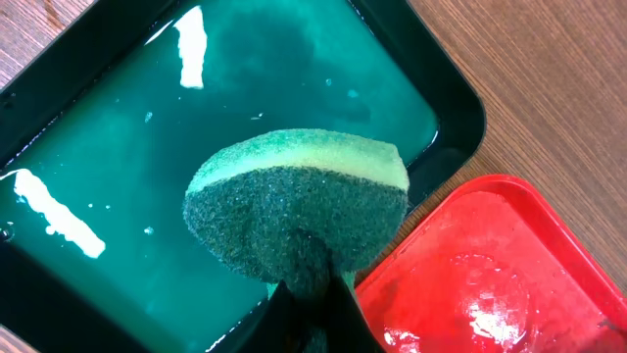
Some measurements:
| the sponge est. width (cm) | 5 |
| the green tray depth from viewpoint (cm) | 19 |
